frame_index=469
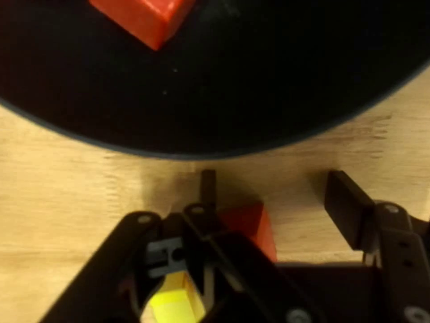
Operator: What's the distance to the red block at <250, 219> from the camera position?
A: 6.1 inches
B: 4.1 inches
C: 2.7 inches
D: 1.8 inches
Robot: A
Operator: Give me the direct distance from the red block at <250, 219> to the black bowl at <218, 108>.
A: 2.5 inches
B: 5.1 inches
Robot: A
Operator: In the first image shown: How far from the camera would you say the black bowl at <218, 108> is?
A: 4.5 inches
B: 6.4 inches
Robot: A
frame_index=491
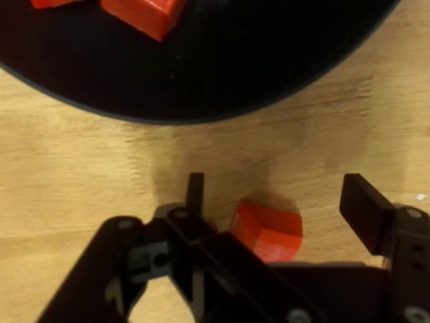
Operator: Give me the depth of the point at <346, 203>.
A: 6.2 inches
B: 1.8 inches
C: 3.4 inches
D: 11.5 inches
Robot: A
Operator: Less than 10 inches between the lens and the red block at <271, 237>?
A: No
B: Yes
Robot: B
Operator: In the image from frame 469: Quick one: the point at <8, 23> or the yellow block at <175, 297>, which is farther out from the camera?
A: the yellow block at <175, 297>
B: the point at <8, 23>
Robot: A
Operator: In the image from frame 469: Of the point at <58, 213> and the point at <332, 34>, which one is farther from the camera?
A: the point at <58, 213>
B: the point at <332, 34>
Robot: A
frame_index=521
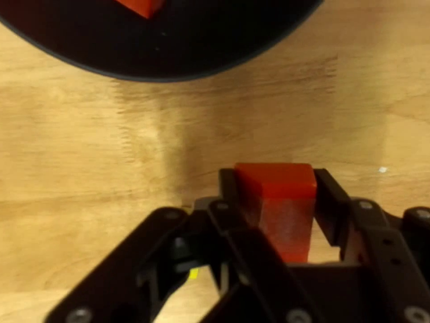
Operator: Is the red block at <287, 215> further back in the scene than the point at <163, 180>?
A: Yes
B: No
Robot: B
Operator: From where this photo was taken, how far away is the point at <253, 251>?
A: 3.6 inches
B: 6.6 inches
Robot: A
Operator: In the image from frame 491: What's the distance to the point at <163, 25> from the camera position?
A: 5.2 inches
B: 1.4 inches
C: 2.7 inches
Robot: A
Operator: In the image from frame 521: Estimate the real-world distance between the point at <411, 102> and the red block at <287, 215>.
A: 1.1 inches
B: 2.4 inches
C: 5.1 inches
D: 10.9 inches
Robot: C
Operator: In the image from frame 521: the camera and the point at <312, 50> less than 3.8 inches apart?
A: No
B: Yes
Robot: A
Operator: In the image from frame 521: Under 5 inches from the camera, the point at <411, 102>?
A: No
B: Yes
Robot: A
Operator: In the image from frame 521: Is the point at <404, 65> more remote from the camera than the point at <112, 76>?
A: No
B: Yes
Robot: B
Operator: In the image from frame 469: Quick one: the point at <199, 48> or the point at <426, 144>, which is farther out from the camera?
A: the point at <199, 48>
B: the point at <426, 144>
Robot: B
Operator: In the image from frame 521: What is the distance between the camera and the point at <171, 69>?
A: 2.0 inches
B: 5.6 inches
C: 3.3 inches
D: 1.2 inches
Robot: B
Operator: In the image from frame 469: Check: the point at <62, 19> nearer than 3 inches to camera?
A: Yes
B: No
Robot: B
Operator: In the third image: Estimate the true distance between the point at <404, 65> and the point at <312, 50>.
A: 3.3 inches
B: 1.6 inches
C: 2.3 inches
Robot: C
